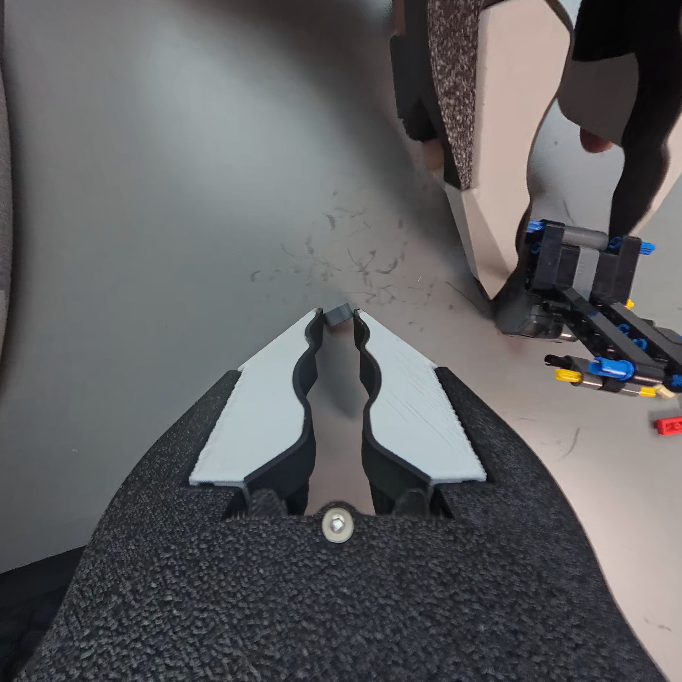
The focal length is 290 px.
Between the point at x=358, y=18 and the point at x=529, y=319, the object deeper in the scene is the point at x=358, y=18.
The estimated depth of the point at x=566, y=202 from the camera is 153 mm.
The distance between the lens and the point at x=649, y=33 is 86 mm.
